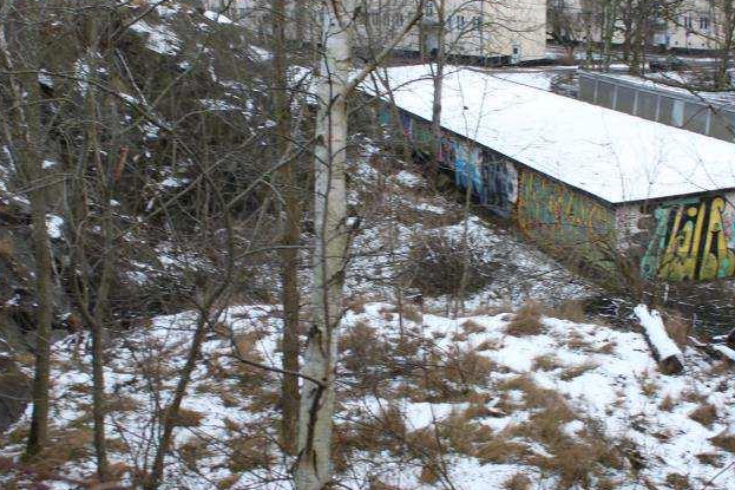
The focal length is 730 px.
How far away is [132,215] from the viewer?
5.16 meters

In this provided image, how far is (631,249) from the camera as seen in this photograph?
475 inches

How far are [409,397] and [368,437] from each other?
114 cm

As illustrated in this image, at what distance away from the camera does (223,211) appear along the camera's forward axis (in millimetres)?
3377

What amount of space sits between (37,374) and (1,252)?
4.24m

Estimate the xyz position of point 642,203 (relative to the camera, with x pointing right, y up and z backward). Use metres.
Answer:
(4.87, 0.73, -12.67)

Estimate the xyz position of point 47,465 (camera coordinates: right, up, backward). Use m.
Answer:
(-2.54, -1.76, -6.06)

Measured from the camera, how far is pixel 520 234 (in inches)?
634

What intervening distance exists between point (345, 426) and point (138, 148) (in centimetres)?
312

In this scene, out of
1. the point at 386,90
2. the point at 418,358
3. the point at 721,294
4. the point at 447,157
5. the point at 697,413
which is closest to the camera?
the point at 386,90

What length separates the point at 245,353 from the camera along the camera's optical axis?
7.78 m

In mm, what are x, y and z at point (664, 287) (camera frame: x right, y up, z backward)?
(5009, -715, -12028)

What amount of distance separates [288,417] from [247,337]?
222cm

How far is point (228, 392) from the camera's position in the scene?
763cm

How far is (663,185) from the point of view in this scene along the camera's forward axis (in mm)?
13177

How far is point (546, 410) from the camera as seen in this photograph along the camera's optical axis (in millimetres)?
7115

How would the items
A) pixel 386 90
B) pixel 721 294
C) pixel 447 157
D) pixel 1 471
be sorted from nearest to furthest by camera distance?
pixel 386 90 → pixel 1 471 → pixel 721 294 → pixel 447 157

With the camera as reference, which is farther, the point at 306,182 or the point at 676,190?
the point at 676,190

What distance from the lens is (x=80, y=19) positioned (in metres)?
5.58

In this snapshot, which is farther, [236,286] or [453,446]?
[453,446]

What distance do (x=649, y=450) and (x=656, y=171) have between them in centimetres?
844

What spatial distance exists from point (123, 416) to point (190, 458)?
925mm

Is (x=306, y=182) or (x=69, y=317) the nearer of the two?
(x=306, y=182)
